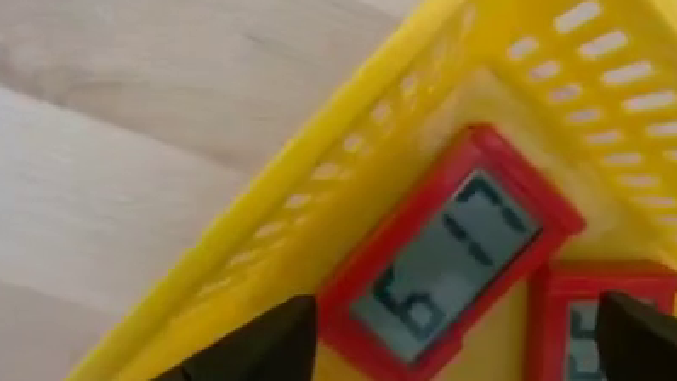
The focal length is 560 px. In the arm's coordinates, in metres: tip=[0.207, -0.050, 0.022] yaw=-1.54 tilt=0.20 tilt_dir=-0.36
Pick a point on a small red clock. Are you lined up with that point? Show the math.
Small red clock: at (483, 220)
Spot straight below the gripper: (449, 289)
Error right in the image ≈ 0.009 m
Error up in the image ≈ 0.017 m
Image right, in the arm's axes = (cos(yaw), sin(yaw)) = (cos(-1.54), sin(-1.54)) = (0.031, -1.000)
Image up, in the arm's axes = (-sin(yaw), cos(yaw)) = (1.000, 0.031)
Move = error right · image right + error up · image up = 0.009 · (0.031, -1.000) + 0.017 · (1.000, 0.031) = (0.017, -0.008) m
Target = tip + move = (0.207, -0.050) + (0.017, -0.008) = (0.224, -0.058) m
Length of the move = √(0.017² + (-0.008)²) = 0.019 m
Lined up (within 0.02 m)? 0.019 < 0.02, so yes
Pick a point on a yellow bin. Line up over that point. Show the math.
Yellow bin: at (558, 21)
Spot straight below the gripper: (449, 289)
Error right in the image ≈ 0.018 m
Error up in the image ≈ 0.057 m
Image right, in the arm's axes = (cos(yaw), sin(yaw)) = (cos(-1.54), sin(-1.54)) = (0.031, -1.000)
Image up, in the arm's axes = (-sin(yaw), cos(yaw)) = (1.000, 0.031)
Move = error right · image right + error up · image up = 0.018 · (0.031, -1.000) + 0.057 · (1.000, 0.031) = (0.058, -0.016) m
Target = tip + move = (0.207, -0.050) + (0.058, -0.016) = (0.265, -0.066) m
Length of the move = √(0.058² + (-0.016)²) = 0.060 m
Lined up to begin with (within 0.02 m)? 0.060 ≥ 0.02, so no
